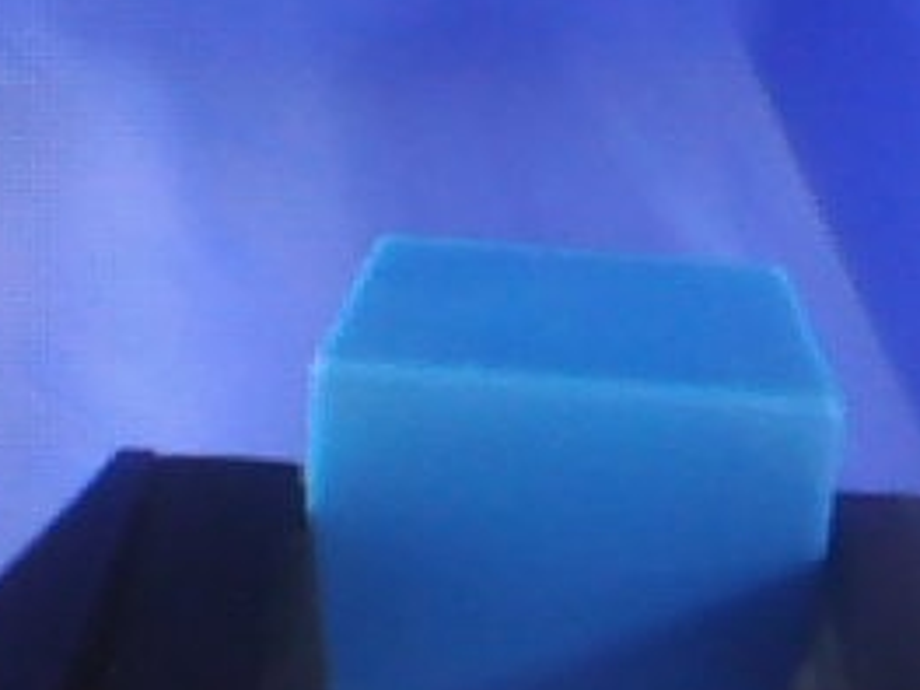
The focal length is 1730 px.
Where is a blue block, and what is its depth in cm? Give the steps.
Position in the image: (575, 450)
Edge pixels: (315, 531), (807, 570)
Span in pixels = sqrt((807 - 315)**2 + (570 - 531)**2) = 494 px
True span ~ 3.1 cm
Depth = focal length * true span / span in pixels = 1730 * 3.1 / 494 = 10.9 cm
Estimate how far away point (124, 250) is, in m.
0.477
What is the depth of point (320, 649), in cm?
10.8
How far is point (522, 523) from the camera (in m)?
0.109
